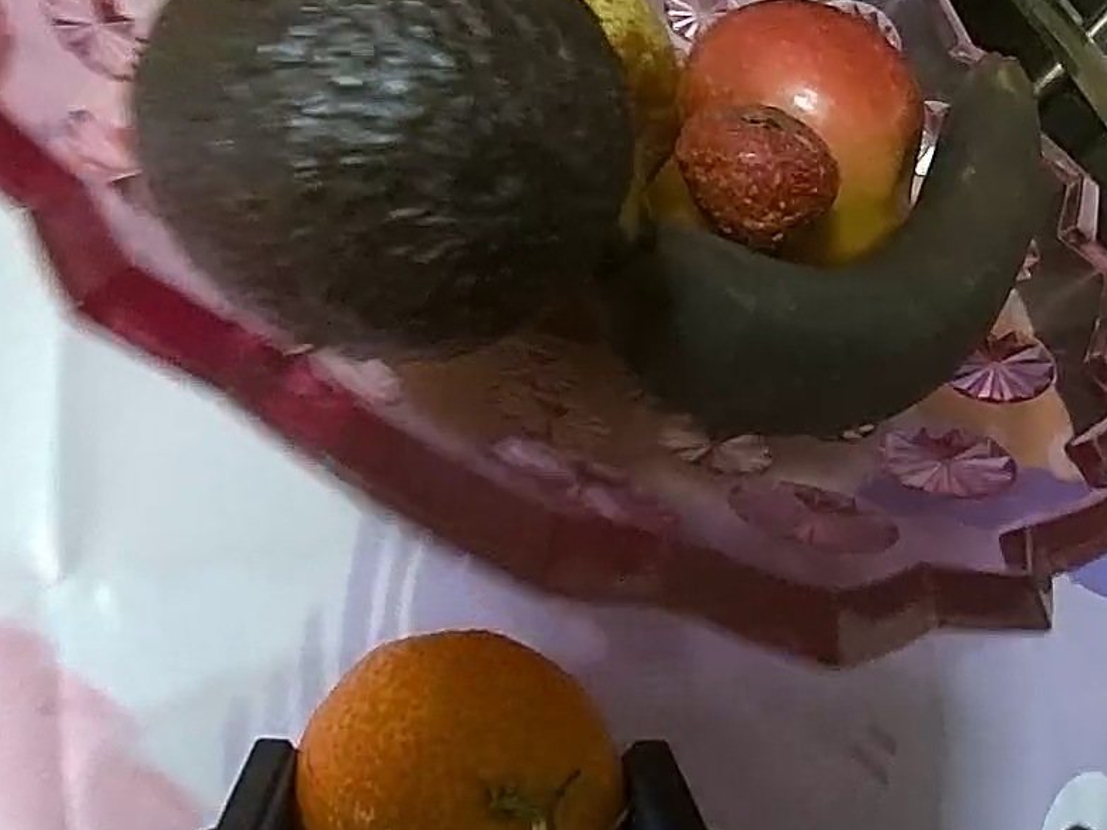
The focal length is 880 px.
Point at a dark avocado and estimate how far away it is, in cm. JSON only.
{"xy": [385, 130], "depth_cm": 7.9}
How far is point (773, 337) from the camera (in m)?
0.142
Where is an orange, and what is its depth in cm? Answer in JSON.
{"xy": [456, 772], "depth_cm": 10.0}
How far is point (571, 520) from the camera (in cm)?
8.9
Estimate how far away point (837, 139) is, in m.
0.155
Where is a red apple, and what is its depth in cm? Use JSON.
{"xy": [812, 60], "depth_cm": 15.3}
